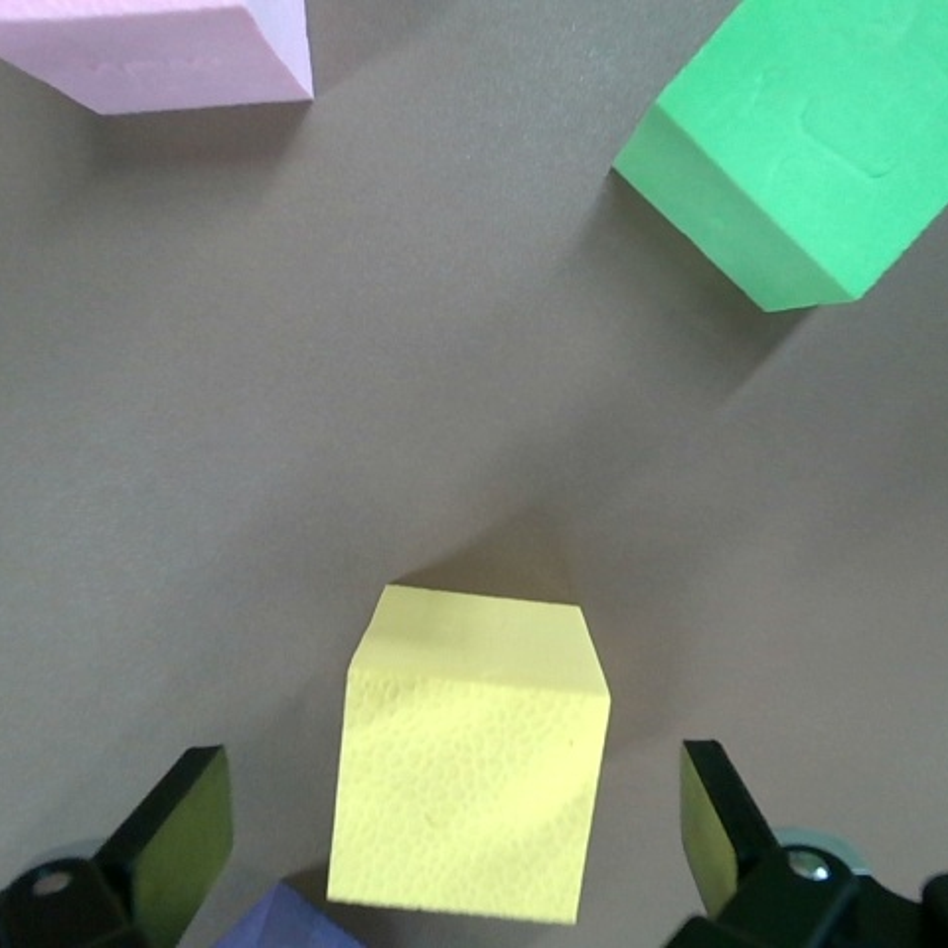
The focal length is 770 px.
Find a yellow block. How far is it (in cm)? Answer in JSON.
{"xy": [476, 702], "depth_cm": 18.1}
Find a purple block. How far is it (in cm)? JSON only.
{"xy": [117, 54], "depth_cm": 16.9}
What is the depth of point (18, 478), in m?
0.224
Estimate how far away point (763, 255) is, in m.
0.180
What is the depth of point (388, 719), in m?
0.180
